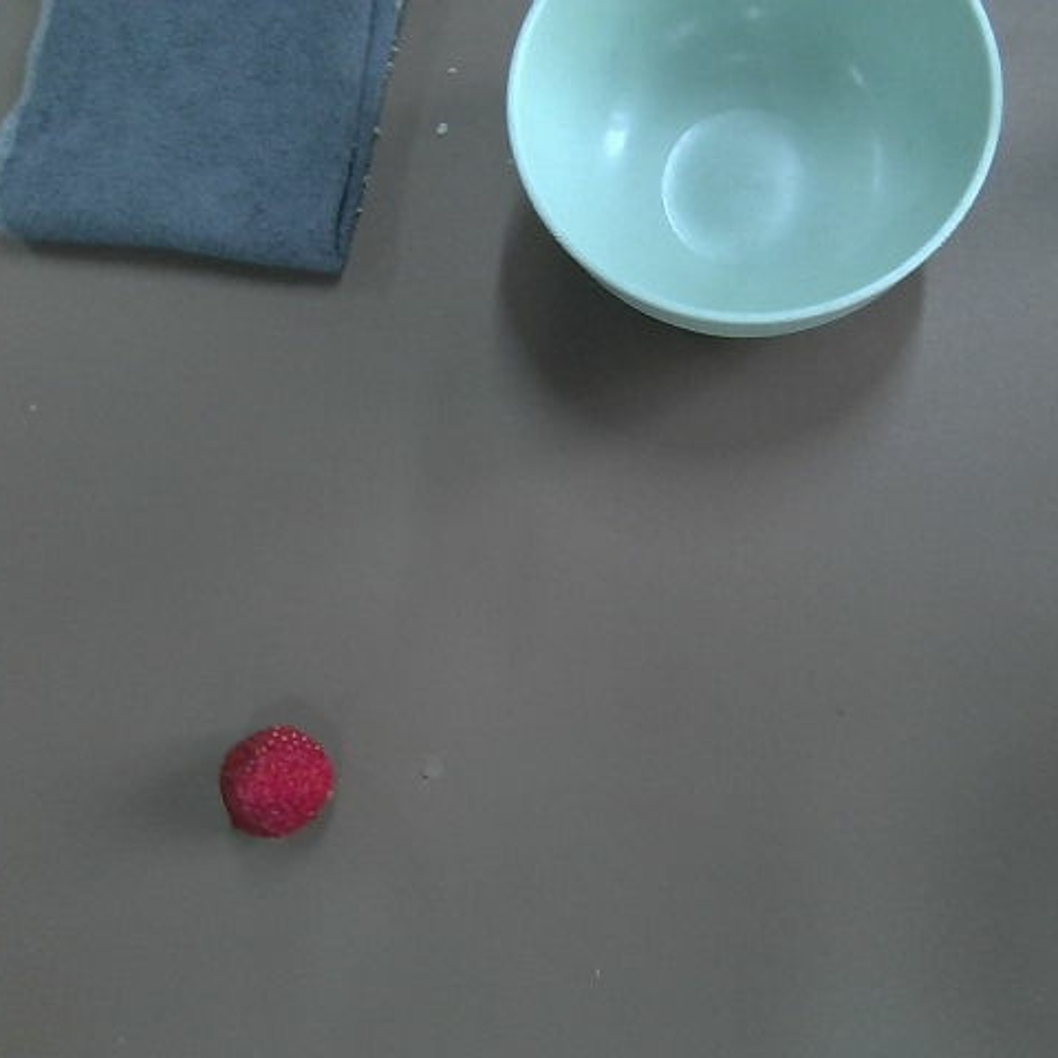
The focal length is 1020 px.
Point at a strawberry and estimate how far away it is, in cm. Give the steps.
Pixel: (278, 781)
Opposite edges: (223, 803), (331, 760)
Size in pixels = sqrt((331 - 223)**2 + (803 - 760)**2) = 116 px
Real size ~ 3.1 cm
Depth = focal length * real size / size in pixels = 1020 * 3.1 / 116 = 27.3 cm
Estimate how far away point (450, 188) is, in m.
0.341
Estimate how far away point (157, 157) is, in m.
0.337
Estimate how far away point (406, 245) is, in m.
0.338
